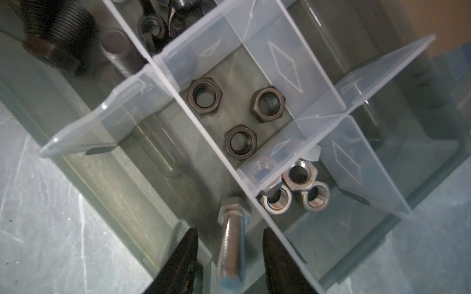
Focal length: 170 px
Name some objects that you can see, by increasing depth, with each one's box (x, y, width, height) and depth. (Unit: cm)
- dark metal bolt: [100, 28, 45, 49]; 8.5 cm
- clear plastic organizer box: [40, 0, 395, 288]; 9.7 cm
- dark brown hex nut: [23, 36, 57, 37]; 9.9 cm
- dark metal bolt: [48, 2, 47, 56]; 10.8 cm
- dark brown hex nut: [187, 78, 35, 37]; 12.2 cm
- dark brown hex nut: [225, 124, 32, 37]; 12.8 cm
- silver hex nut: [282, 159, 36, 33]; 12.8 cm
- dark brown hex nut: [250, 86, 35, 37]; 13.0 cm
- silver hex nut: [259, 184, 34, 31]; 13.3 cm
- silver hex nut: [295, 181, 36, 31]; 13.8 cm

